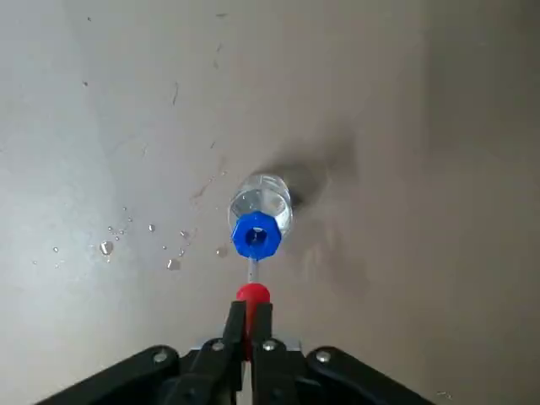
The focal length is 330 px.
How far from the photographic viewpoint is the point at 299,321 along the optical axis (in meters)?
0.38

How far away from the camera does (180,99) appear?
12.21 inches

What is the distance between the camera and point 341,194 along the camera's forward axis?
1.101ft

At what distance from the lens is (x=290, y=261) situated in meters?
0.36

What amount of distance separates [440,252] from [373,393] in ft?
1.02

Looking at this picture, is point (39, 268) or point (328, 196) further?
point (39, 268)

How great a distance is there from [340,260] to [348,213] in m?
0.05

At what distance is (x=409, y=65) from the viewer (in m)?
0.30

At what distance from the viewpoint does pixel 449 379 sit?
39.9 centimetres

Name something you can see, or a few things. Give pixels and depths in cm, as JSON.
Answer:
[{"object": "counter", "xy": [405, 253], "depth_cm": 35.4}]

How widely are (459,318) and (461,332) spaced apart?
0.066ft

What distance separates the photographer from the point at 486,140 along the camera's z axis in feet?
1.05

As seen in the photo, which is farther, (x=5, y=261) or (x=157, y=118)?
(x=5, y=261)

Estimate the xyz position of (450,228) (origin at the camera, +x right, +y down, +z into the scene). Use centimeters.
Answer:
(19.1, 2.6, 34.6)

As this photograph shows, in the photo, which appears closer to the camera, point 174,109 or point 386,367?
point 174,109

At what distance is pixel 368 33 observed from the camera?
0.29m

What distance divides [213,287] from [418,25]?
0.33 m

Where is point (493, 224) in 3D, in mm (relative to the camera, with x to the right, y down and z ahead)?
(236, 21, 344)
